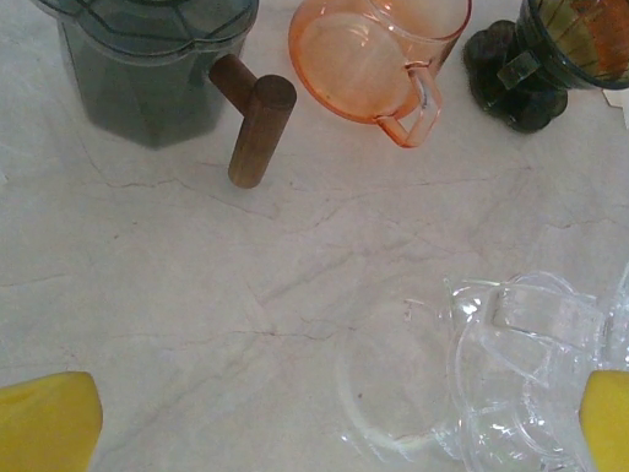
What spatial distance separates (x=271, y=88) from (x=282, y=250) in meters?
0.108

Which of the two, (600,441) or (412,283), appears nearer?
(600,441)

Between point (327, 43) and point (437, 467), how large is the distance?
27.8 cm

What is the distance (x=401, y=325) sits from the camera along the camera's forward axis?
29.9cm

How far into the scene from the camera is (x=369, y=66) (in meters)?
0.328

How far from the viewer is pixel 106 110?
250 mm

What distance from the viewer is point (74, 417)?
3.50 inches

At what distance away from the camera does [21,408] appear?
0.253ft

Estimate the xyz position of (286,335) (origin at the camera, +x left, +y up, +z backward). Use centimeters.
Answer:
(1.6, -5.6, -27.6)

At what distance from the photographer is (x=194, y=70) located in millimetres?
213

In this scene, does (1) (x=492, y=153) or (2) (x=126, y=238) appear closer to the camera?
(2) (x=126, y=238)

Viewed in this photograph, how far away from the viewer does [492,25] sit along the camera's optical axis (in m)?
0.372

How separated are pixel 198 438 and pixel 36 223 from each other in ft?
0.447

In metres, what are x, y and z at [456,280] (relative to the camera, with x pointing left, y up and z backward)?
(-0.095, -0.029, -0.320)

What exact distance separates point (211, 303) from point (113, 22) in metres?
0.146

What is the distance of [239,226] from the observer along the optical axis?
0.282m

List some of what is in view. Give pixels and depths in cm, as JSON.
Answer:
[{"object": "bench", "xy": [196, 287], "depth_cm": 26.7}]

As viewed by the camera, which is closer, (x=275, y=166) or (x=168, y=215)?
(x=168, y=215)
